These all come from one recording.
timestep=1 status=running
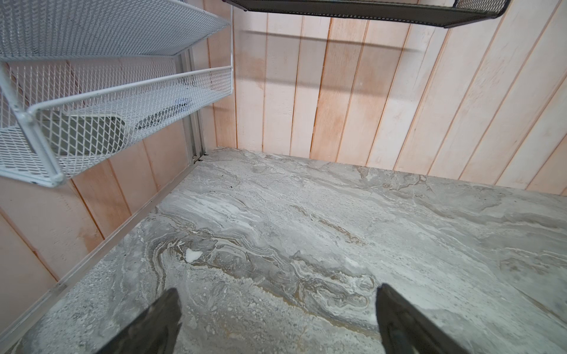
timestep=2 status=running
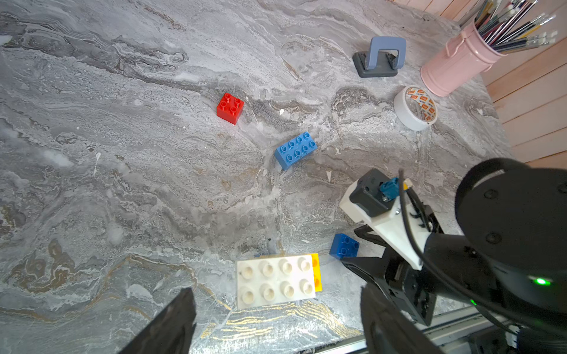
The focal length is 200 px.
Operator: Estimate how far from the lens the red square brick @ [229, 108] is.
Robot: Approx. 11.8 inches
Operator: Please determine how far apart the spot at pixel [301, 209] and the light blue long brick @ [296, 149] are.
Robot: Approx. 3.4 inches
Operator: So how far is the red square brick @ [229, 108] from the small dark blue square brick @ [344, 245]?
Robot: Approx. 10.0 inches
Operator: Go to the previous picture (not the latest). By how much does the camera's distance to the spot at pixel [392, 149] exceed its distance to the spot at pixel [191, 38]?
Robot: Approx. 4.8 inches
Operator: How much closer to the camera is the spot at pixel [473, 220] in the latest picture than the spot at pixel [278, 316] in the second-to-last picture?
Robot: 2.7 inches
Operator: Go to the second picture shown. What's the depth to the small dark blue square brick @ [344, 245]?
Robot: Approx. 11.1 inches
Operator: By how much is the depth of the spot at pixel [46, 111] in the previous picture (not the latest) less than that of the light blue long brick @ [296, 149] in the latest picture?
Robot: 6.9 inches
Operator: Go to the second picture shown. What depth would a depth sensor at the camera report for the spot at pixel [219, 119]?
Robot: Approx. 12.2 inches
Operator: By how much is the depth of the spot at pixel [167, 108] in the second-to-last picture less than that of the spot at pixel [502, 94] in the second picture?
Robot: 12.1 inches
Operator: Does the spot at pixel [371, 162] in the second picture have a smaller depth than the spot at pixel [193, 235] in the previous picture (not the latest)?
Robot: No
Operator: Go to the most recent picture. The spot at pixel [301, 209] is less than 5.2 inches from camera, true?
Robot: No
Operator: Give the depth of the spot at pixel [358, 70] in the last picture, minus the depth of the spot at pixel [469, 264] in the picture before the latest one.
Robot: 6.0 inches
